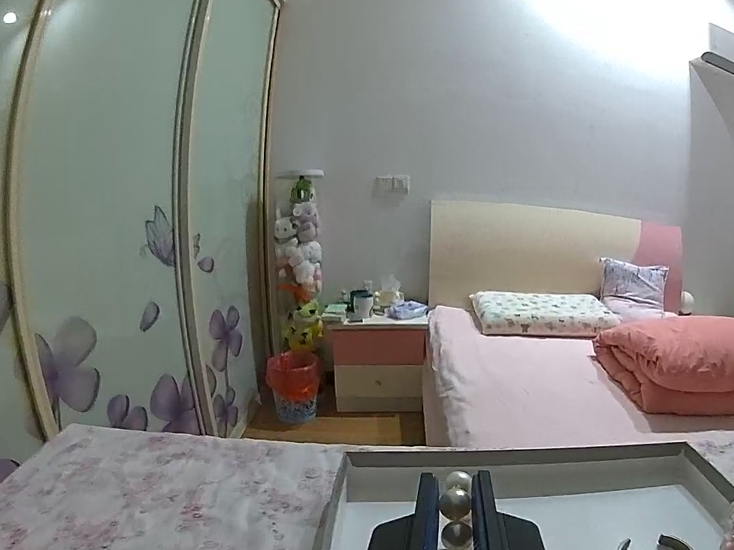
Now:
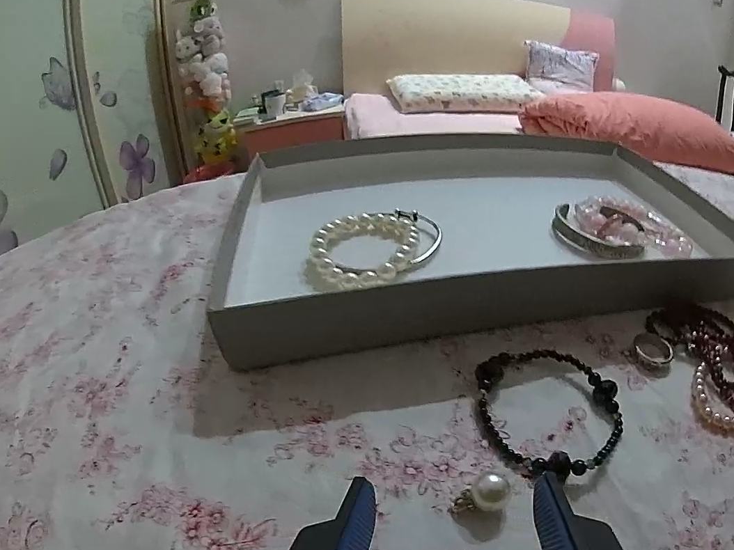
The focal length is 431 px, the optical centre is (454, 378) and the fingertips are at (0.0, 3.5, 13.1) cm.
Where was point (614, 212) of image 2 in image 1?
[672, 546]
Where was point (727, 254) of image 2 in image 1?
out of view
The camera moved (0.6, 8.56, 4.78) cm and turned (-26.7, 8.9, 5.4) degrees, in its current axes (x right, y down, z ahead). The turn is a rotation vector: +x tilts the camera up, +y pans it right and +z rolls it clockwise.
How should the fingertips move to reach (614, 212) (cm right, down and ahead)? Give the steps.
In image 1: (672, 546)
Lens distortion: too large to triangulate
Estimated depth ~ 28.3 cm
Right of the camera ~ 11.7 cm
Down from the camera ~ -12.1 cm
Offset = (right, down, depth) - fingertips = (11.7, -12.1, 28.3) - (0.0, 3.5, 13.1) = (11.7, -15.6, 15.2) cm
Between the fingers? no
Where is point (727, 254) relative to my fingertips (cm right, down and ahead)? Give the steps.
In image 1: out of view, so can't triangulate
Estimated depth ~ 26.0 cm
Right of the camera ~ 20.0 cm
Down from the camera ~ -9.1 cm
Offset = (right, down, depth) - fingertips = (20.0, -9.1, 26.0) - (0.0, 3.5, 13.1) = (20.0, -12.6, 12.9) cm
Between the fingers? no
